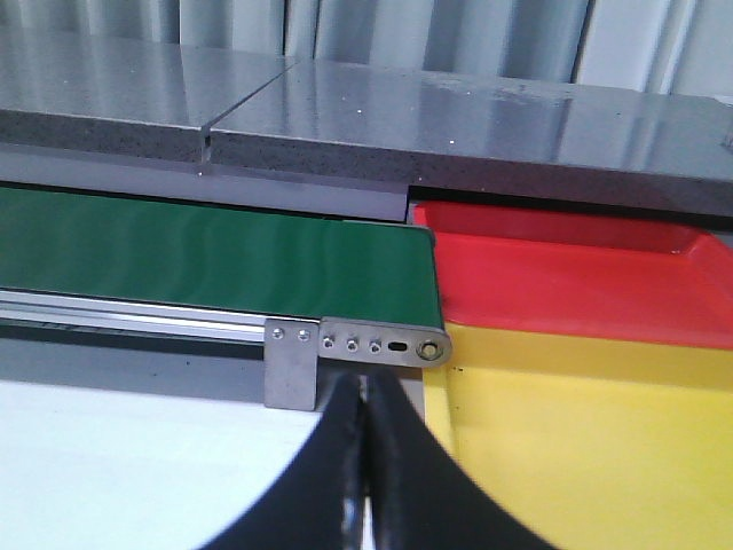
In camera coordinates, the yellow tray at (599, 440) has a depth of 36.0 cm.
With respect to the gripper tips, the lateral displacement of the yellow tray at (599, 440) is 14.5 cm right.
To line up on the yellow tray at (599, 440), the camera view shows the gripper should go down.
